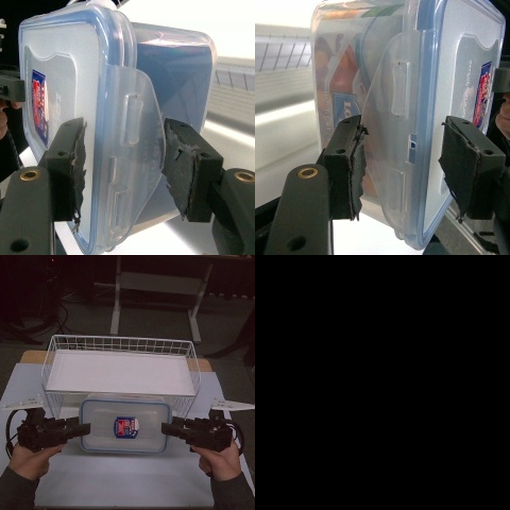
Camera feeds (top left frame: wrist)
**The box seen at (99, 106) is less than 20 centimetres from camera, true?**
yes

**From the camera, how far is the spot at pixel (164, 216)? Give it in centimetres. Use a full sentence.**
The estimated depth of the spot at pixel (164, 216) from the camera is 14.7 centimetres.

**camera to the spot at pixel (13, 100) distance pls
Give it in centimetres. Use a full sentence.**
The distance from the camera to the spot at pixel (13, 100) is 22.6 centimetres.

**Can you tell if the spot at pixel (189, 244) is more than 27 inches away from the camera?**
no

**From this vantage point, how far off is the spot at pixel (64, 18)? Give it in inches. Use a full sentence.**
The camera sees the spot at pixel (64, 18) at a depth of 4.8 inches.

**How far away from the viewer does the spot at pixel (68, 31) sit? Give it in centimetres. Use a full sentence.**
The spot at pixel (68, 31) is at a depth of 11.7 centimetres.

